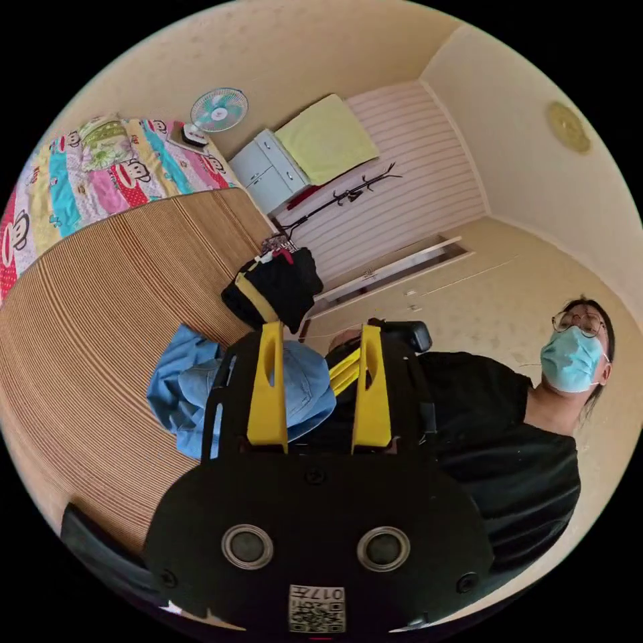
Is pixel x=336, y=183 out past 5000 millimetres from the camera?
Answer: no
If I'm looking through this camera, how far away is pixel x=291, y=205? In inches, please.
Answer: 90.9 inches
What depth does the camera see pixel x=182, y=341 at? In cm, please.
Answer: 55.2 centimetres
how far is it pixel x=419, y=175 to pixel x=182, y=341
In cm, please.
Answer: 344.6 centimetres
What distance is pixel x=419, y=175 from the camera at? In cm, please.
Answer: 208.6 centimetres
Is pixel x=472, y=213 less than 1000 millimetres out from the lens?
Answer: no
